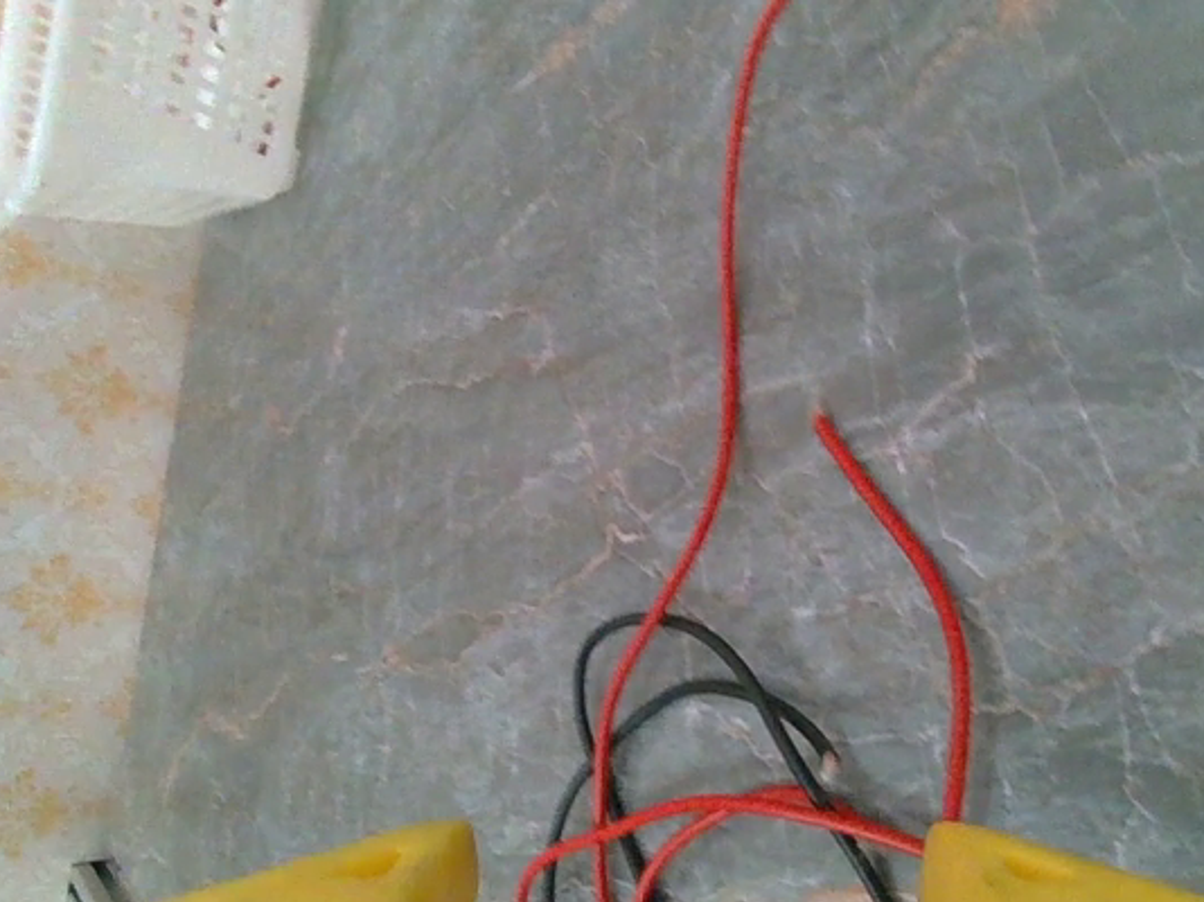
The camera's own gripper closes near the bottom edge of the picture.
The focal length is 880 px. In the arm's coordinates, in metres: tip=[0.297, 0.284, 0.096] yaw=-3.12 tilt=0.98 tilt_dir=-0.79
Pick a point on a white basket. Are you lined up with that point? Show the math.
White basket: at (140, 111)
Where the gripper would land if it went straight down: (1038, 806)
Offset right in the picture ≈ -0.324 m
Offset up in the picture ≈ 0.260 m
Picture right, in the arm's axes = (cos(yaw), sin(yaw)) = (cos(-3.12), sin(-3.12)) = (-1.000, -0.022)
Picture up, in the arm's axes = (-sin(yaw), cos(yaw)) = (0.022, -1.000)
Move = offset right * picture right + offset up * picture up = -0.324 * (-1.000, -0.022) + 0.260 * (0.022, -1.000) = (0.330, -0.253) m
Target = tip + move = (0.297, 0.284) + (0.330, -0.253) = (0.627, 0.031) m
Length of the move = sqrt(0.330^2 + (-0.253)^2) = 0.416 m
Lined up (within 0.02 m)? 0.416 >= 0.02, so no
